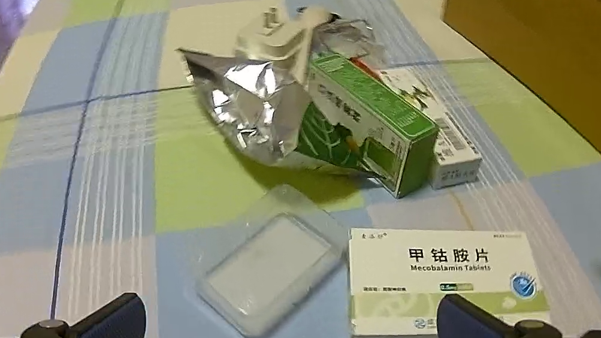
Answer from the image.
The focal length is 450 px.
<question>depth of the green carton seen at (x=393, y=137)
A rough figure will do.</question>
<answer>Around 29 centimetres.</answer>
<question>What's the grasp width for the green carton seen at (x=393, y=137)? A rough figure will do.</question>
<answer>Around 5 centimetres.</answer>
